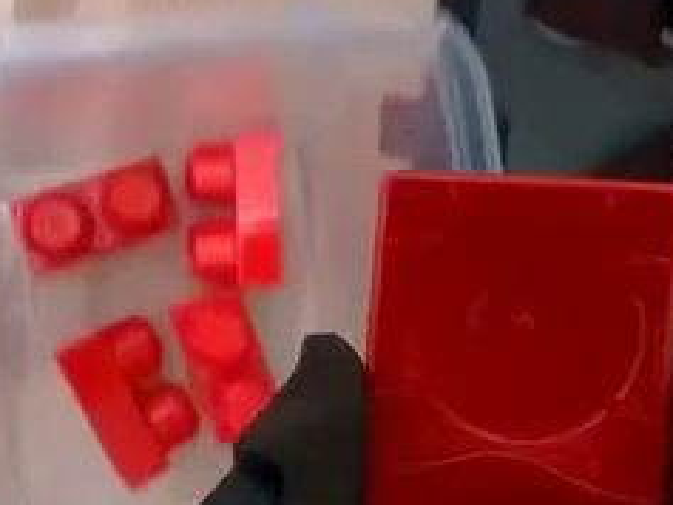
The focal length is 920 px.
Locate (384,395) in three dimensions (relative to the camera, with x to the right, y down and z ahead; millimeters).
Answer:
(5, 15, 95)

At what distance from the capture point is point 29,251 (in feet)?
1.215

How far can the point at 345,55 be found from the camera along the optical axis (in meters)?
0.272

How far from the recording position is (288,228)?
0.409 meters

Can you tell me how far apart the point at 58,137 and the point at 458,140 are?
191mm

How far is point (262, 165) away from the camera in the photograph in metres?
0.360

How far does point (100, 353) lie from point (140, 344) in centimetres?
1.6

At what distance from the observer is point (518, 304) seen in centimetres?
9.3

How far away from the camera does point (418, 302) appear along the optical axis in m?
0.094

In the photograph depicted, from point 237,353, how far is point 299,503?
0.965 feet

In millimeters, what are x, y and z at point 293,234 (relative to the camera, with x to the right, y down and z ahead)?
(-20, -8, 410)

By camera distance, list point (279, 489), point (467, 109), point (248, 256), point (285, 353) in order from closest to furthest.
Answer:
point (279, 489) < point (467, 109) < point (248, 256) < point (285, 353)

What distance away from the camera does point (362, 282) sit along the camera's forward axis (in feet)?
1.373

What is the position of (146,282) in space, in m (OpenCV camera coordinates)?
(-0.082, 0.013, 0.393)

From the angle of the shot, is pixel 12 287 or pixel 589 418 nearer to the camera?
pixel 589 418

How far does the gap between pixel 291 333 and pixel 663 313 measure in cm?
32.6

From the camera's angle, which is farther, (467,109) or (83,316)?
(83,316)

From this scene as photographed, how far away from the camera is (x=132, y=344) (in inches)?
14.47

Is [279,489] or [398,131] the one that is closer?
[279,489]

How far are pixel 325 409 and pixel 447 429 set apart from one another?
14 mm

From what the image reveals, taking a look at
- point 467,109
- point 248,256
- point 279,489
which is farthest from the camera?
point 248,256

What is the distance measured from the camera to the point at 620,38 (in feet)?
4.625

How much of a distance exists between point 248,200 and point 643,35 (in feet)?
3.982
